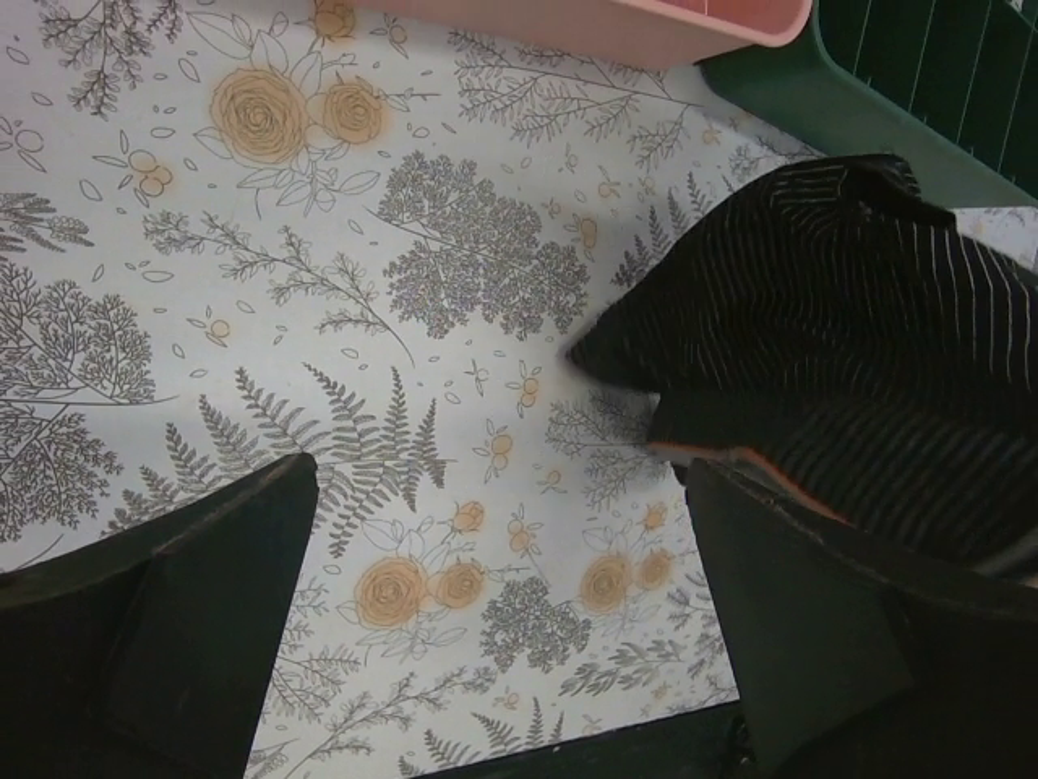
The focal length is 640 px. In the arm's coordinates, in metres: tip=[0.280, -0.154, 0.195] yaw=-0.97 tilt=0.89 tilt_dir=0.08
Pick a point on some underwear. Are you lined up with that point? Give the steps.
Underwear: at (844, 325)
Spot straight below the gripper: (307, 390)
Gap right in the picture ≈ 0.175 m
Gap up in the picture ≈ 0.033 m
Picture right, in the arm's axes = (cos(yaw), sin(yaw)) = (cos(-0.97), sin(-0.97)) = (0.565, -0.825)
Picture up, in the arm's axes = (-sin(yaw), cos(yaw)) = (0.825, 0.565)
Move = gap right × picture right + gap up × picture up = 0.175 × (0.565, -0.825) + 0.033 × (0.825, 0.565) = (0.126, -0.126) m
Goal = tip + move = (0.280, -0.154) + (0.126, -0.126) = (0.406, -0.280) m
Length of the move = √(0.126² + (-0.126)²) = 0.178 m
Lined up (within 0.02 m)? 0.178 ≥ 0.02, so no
